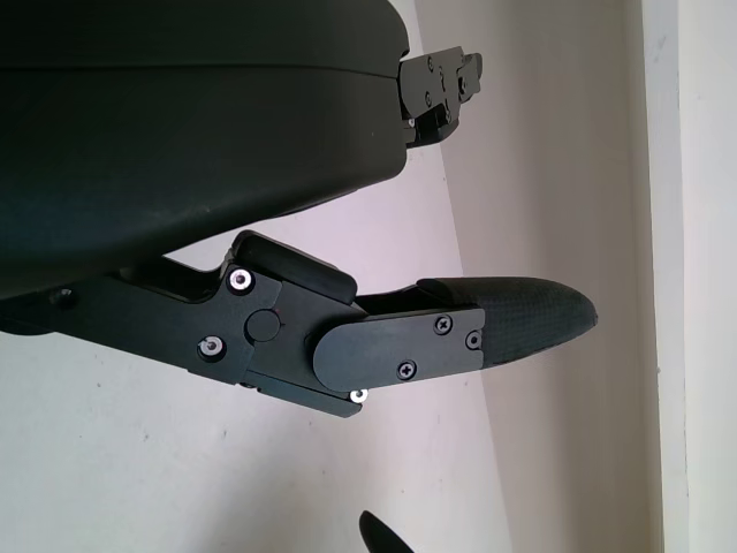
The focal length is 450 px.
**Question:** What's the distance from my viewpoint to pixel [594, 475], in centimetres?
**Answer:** It's 46.3 cm away.

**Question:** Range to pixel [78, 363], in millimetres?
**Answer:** About 136 mm.

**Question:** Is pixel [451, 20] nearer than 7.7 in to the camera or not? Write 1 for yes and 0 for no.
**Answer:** 0

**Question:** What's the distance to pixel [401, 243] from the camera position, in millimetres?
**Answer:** Roughly 316 mm from the viewpoint.

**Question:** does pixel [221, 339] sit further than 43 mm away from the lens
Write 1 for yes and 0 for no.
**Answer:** 1

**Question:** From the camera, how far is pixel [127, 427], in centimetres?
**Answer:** Somewhere near 14.6 cm.

